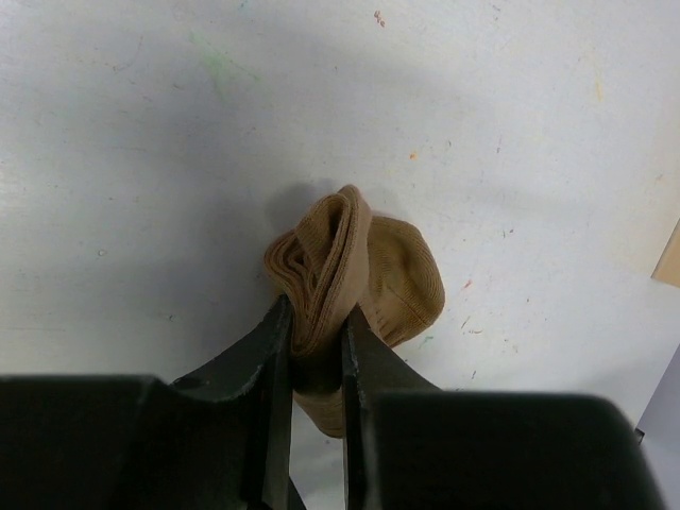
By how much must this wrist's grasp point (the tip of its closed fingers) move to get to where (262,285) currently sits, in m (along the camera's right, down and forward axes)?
(-0.024, -0.007, 0.015)

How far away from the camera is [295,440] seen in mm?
209

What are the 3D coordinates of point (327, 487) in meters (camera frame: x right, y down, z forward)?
(-0.006, 0.133, 0.239)

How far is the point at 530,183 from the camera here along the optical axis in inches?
9.29

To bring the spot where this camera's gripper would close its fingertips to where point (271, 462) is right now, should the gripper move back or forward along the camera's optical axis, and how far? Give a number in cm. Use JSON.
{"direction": "back", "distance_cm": 7.1}

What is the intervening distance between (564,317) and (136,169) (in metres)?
0.324

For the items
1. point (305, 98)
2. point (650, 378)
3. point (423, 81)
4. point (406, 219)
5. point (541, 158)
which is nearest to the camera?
point (305, 98)

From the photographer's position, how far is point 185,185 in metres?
0.134

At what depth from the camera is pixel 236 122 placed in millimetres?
136

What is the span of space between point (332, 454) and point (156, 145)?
0.184 metres

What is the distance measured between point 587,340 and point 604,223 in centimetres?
12.2

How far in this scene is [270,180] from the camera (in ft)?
0.491

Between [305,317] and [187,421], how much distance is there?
0.085 meters

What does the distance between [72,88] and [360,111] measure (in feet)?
0.309

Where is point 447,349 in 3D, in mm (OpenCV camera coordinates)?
(67, 56, 253)

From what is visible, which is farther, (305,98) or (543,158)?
(543,158)

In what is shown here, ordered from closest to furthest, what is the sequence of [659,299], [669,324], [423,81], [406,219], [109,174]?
1. [109,174]
2. [423,81]
3. [406,219]
4. [659,299]
5. [669,324]

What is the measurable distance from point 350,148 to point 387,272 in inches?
2.18

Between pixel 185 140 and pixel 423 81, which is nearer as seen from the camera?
pixel 185 140

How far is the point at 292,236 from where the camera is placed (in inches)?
6.03

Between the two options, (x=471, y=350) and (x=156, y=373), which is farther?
(x=471, y=350)

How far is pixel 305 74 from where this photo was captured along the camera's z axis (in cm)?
14.2

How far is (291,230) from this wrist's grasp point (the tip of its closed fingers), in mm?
32

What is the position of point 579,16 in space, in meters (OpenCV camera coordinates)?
(0.121, -0.121, 0.207)

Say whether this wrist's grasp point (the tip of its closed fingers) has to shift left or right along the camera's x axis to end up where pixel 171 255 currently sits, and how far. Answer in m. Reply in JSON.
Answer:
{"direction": "left", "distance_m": 0.051}

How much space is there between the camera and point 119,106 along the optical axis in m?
0.116

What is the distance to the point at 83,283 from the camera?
0.421 ft
